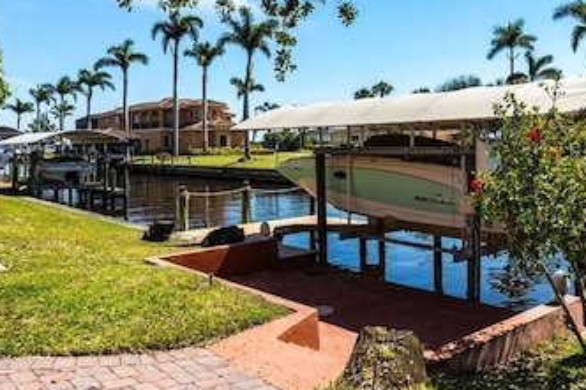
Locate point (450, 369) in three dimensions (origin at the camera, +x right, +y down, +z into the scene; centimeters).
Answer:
(153, 167, 607)

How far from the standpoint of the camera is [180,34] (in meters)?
54.6

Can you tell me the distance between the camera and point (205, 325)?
6854 mm

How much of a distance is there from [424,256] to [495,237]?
1072 cm

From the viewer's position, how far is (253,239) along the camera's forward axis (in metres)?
13.1

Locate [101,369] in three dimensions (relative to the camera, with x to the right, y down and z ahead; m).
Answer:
(-1.66, 1.53, 5.90)

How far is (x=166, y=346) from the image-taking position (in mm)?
6442

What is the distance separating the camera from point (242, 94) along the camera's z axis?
59.5 m

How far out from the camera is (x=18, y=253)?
10457 millimetres

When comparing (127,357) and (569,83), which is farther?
(569,83)

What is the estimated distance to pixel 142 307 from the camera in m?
7.26

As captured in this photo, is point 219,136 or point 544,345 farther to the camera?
point 219,136

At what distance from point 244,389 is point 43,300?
3.13 metres

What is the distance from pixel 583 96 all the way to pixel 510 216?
2.93 m

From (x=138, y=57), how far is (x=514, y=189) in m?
62.3

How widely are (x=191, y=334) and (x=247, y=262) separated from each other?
5145 mm

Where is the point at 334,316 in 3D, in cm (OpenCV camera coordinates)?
(62, 174, 919)

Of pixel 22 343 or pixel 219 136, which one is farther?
pixel 219 136

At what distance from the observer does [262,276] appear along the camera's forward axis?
11.8 m

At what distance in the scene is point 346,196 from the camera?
12.7 meters

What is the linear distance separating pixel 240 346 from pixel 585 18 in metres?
41.2

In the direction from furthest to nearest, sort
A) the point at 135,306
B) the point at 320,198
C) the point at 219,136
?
the point at 219,136
the point at 320,198
the point at 135,306

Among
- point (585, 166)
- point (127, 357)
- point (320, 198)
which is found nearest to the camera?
point (585, 166)
